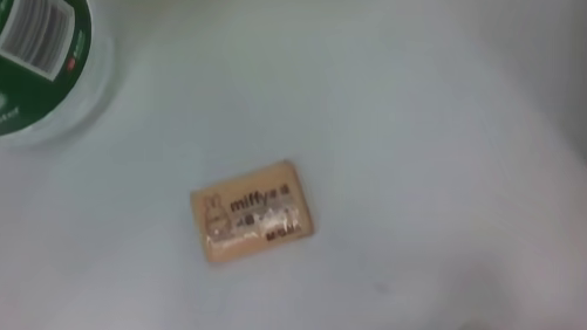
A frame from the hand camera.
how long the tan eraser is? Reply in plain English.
In the real world, the longest dimension of the tan eraser is about 3.1 cm.

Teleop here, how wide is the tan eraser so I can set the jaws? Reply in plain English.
The width across the tan eraser works out to 2.1 cm.

